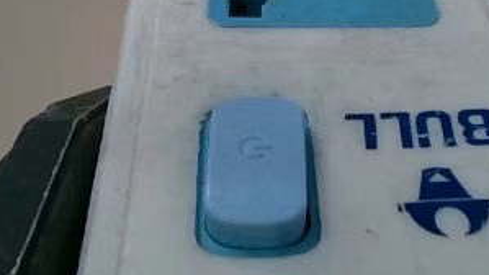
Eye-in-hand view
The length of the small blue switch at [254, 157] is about 0.6 inches.
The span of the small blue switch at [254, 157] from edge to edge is 0.4 inches.
